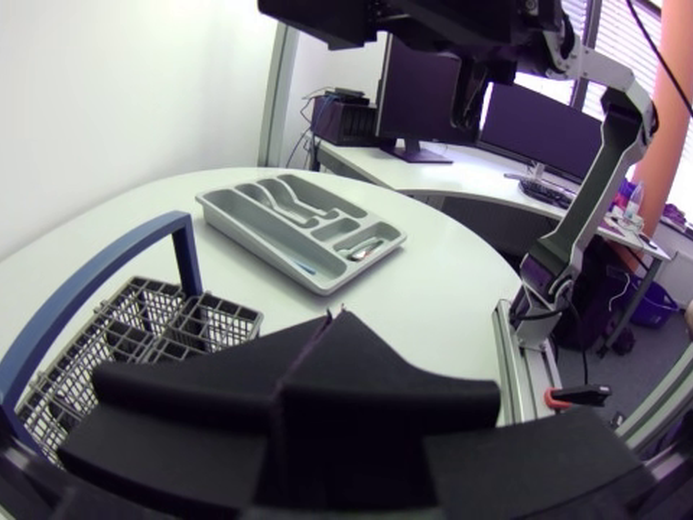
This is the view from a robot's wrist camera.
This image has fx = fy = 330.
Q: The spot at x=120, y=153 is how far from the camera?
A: 65cm
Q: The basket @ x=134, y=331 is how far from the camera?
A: 23cm
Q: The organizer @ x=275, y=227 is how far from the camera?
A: 61cm
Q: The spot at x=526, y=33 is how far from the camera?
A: 11cm
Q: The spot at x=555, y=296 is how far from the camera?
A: 39cm
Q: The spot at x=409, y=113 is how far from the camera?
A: 128cm
